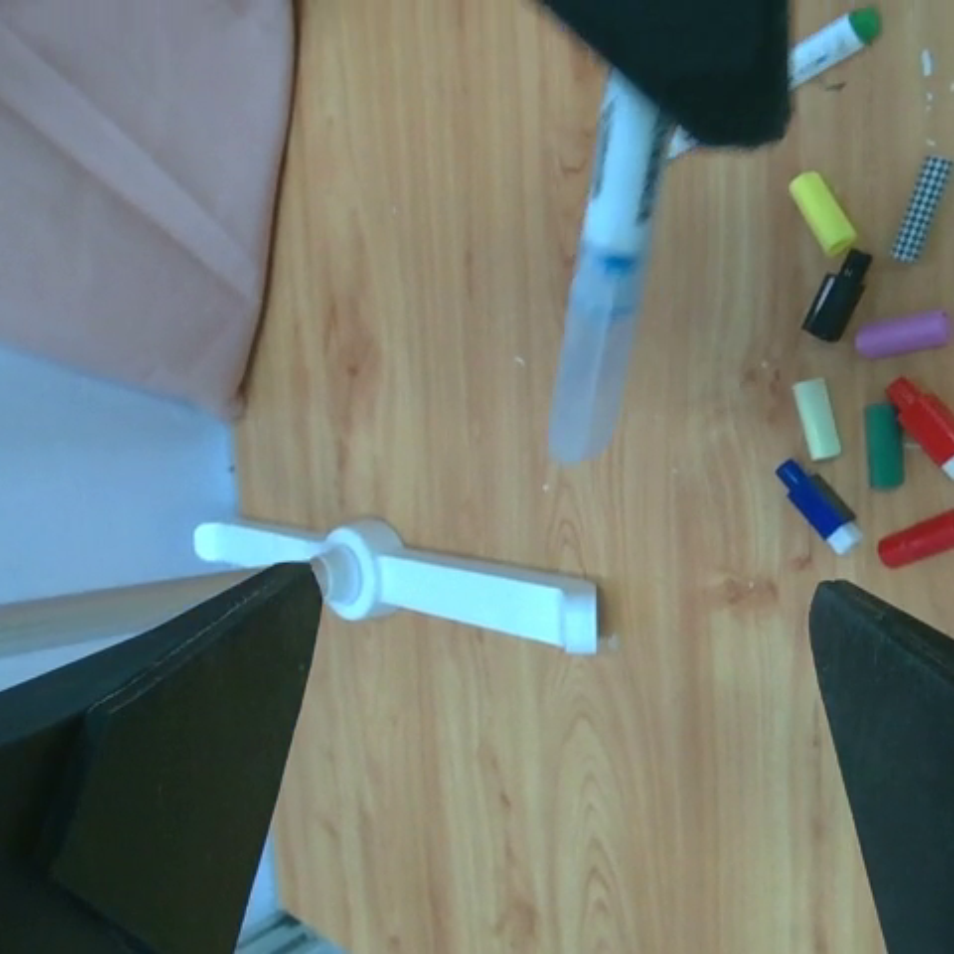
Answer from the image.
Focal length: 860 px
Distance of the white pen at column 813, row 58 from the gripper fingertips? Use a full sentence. The gap between the jaw tips and the white pen at column 813, row 58 is about 251 millimeters.
